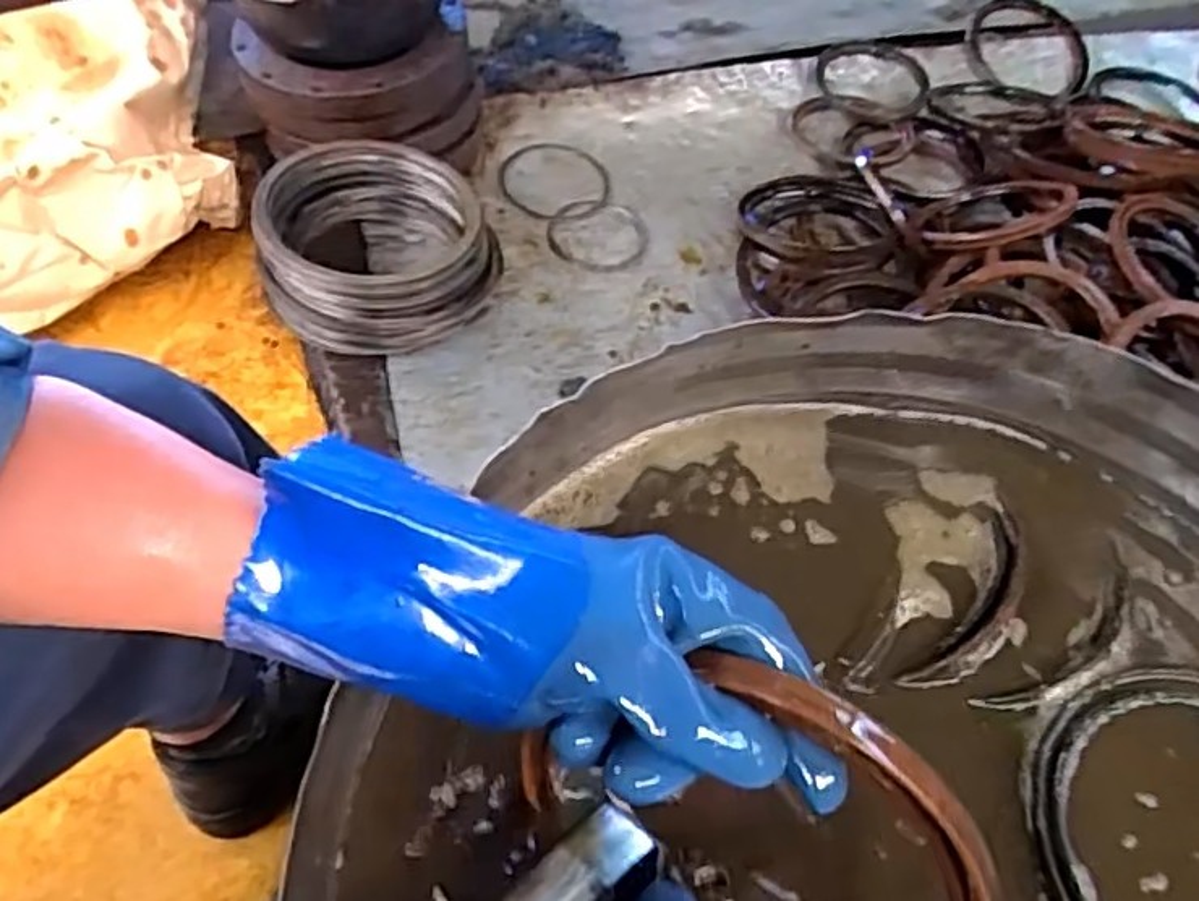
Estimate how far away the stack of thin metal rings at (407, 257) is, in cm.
96.0
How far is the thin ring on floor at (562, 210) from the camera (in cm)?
114.0
